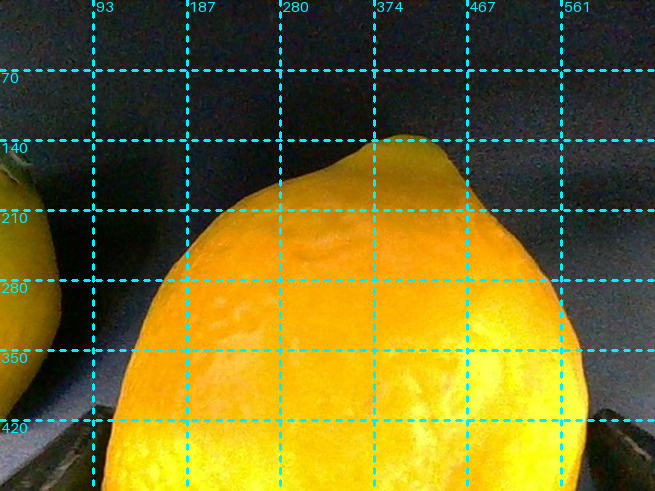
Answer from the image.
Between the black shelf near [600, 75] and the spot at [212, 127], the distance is 3.0in.
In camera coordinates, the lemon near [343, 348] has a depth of 2.6in.
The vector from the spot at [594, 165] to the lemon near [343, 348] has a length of 3.0in.
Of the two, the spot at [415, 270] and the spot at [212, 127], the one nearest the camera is the spot at [415, 270].
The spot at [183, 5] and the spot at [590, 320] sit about 4.0in from each other.
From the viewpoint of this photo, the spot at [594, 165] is 4.7in away.
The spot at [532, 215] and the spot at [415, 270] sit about 2.4in from each other.
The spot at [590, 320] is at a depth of 4.7in.
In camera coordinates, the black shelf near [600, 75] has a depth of 4.6in.
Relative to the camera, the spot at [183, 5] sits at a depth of 4.9in.
